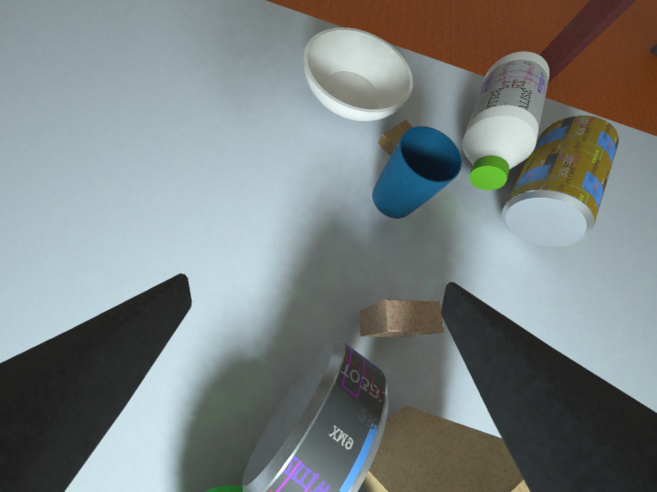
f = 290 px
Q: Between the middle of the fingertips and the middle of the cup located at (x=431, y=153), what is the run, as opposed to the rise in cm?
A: 15cm
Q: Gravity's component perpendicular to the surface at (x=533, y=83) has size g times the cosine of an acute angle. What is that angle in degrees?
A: 2°
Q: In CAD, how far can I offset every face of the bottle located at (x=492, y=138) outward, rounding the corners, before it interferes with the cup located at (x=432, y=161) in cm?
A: 4cm
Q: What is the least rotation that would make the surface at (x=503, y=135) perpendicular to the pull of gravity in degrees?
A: 37°
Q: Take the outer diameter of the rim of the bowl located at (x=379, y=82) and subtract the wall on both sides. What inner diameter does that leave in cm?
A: 10cm
